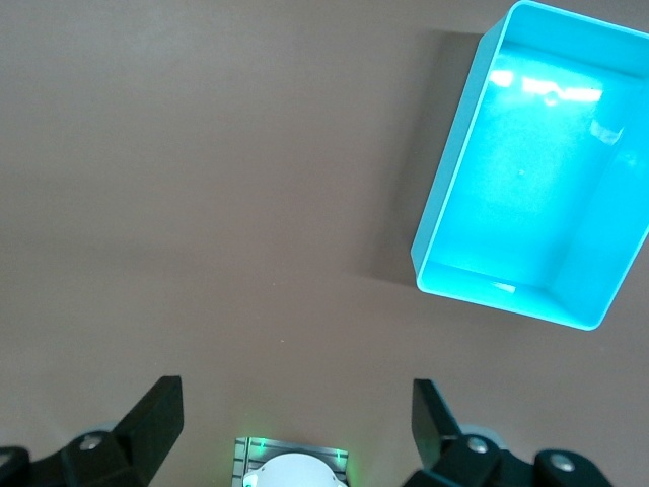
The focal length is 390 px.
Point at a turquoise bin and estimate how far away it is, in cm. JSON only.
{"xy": [532, 230], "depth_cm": 55.5}
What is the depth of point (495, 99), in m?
0.505
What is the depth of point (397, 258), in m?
0.570
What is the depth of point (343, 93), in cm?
50.5
